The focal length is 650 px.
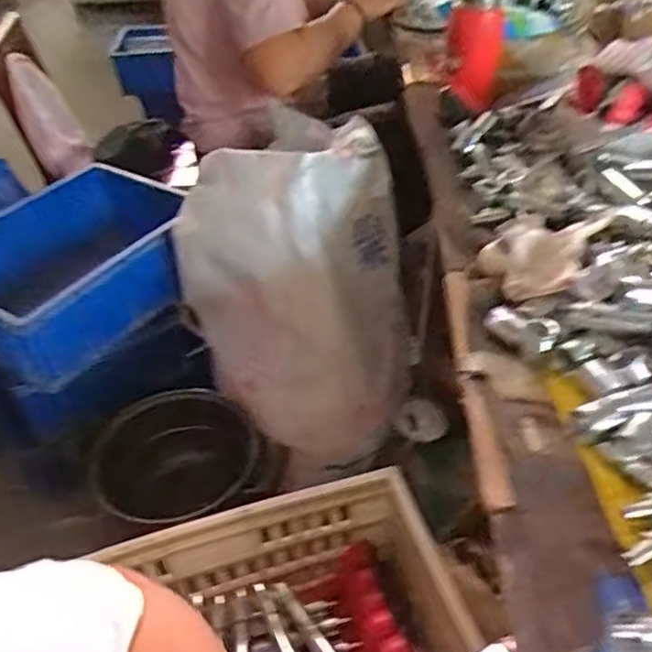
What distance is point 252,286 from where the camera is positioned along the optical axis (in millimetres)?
1050

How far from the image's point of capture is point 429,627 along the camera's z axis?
0.81m

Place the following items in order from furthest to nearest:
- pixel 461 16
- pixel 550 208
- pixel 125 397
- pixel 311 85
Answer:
1. pixel 311 85
2. pixel 125 397
3. pixel 461 16
4. pixel 550 208

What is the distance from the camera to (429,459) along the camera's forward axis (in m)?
1.18

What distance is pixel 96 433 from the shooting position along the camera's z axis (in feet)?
3.65

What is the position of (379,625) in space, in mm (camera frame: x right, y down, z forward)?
(69, 385, 821)

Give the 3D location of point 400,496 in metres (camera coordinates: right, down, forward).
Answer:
(0.098, 0.225, 0.847)

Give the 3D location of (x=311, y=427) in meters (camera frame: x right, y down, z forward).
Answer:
(-0.024, 0.169, 1.079)

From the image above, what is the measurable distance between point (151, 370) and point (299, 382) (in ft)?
1.01

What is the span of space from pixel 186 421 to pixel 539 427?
82.0cm

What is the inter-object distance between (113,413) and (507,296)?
74.4cm

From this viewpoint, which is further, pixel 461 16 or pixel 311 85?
pixel 311 85

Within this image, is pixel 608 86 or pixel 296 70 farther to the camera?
pixel 296 70

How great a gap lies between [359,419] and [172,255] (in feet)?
1.41

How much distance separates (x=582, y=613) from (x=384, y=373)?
633mm

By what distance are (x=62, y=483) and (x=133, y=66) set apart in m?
1.97

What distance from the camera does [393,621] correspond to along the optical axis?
2.711 ft

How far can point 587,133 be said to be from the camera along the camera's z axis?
776 mm

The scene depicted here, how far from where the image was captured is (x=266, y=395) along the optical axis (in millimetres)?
1108

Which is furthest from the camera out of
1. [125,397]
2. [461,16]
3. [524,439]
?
[125,397]

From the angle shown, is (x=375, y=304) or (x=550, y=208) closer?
(x=550, y=208)

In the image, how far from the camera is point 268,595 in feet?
2.93

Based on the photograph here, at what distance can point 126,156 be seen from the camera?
1585 mm
